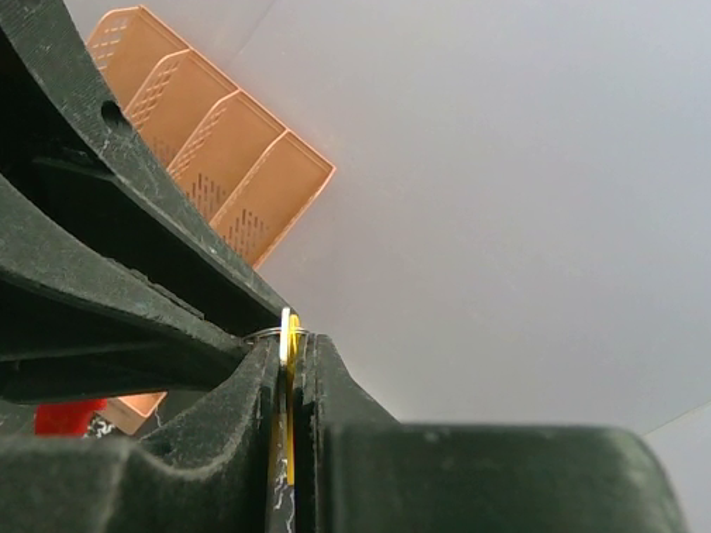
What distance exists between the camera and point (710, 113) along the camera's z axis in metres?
0.643

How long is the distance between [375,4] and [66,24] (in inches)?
24.18

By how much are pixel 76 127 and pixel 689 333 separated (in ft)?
2.653

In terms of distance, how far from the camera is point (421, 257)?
794 mm

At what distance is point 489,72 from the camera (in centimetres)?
67.9

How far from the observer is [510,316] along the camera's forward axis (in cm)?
79.9

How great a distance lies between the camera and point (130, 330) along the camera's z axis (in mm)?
141

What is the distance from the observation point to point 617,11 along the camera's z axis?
0.626 metres

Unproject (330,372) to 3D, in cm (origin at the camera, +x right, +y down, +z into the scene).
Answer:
(-0.5, 2.1, 11.1)

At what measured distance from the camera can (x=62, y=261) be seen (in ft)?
0.383

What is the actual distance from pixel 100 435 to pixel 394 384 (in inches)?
18.13

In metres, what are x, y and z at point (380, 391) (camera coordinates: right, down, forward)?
(0.040, 0.202, 0.899)

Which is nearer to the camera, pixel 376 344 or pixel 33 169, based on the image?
pixel 33 169

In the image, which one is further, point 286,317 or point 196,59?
point 196,59

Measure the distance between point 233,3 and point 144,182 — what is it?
2.154ft

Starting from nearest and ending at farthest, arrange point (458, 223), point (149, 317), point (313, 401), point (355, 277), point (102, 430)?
point (313, 401), point (149, 317), point (102, 430), point (458, 223), point (355, 277)

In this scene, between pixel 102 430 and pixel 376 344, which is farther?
pixel 376 344

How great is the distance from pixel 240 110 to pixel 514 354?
0.517m

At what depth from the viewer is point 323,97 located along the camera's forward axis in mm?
733

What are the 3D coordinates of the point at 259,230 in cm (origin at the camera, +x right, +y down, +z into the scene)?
(-14.0, -5.2, 80.4)

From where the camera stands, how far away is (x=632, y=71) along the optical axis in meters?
0.645

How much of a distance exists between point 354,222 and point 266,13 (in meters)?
0.295

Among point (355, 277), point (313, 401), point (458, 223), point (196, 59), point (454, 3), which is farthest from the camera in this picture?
point (355, 277)
